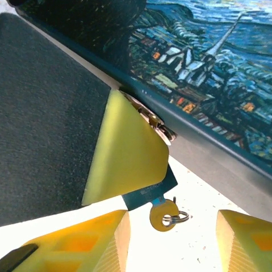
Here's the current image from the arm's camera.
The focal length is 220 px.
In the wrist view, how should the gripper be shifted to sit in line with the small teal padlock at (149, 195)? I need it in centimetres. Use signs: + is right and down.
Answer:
[-1.0, -1.0]
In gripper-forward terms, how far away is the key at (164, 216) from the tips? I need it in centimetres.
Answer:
0.5
